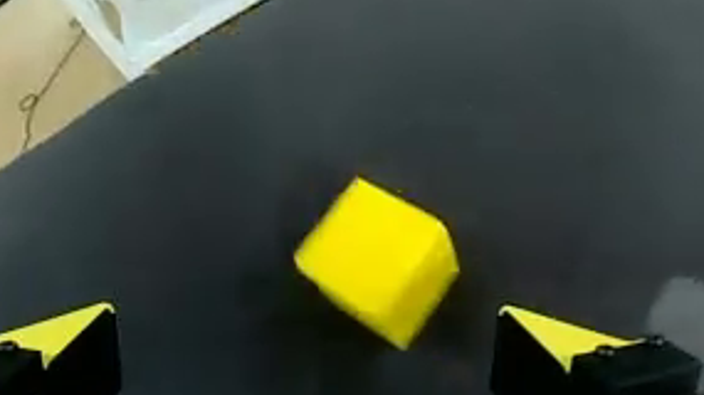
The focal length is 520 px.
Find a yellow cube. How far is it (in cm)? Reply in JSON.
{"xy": [381, 255], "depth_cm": 13.0}
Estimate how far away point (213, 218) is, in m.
0.195
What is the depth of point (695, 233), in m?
0.122
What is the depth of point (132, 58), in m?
1.400
